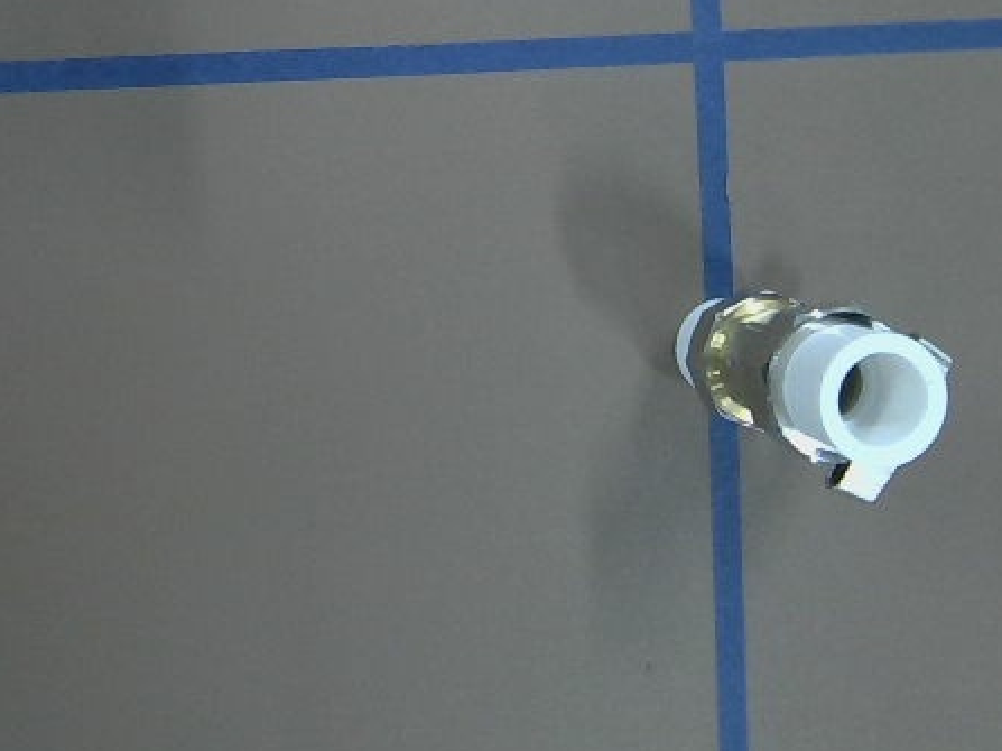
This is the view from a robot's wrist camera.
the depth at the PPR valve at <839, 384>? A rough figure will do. ~10in.
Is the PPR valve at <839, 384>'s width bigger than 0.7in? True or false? True.
